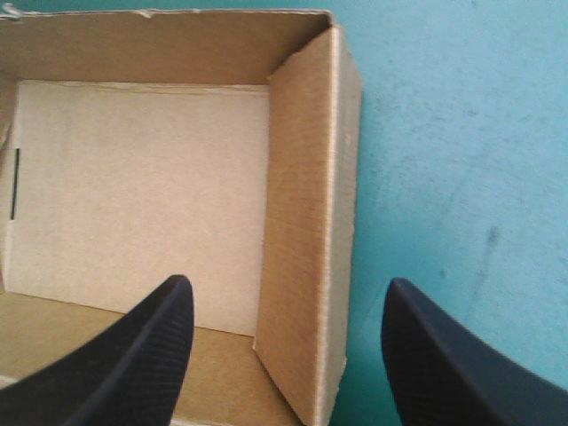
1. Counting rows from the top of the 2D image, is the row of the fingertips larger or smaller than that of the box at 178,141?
Larger
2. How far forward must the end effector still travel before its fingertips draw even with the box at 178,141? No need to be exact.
22 cm
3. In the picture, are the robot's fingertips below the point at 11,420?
No
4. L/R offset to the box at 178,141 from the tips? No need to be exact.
Left by 8 cm
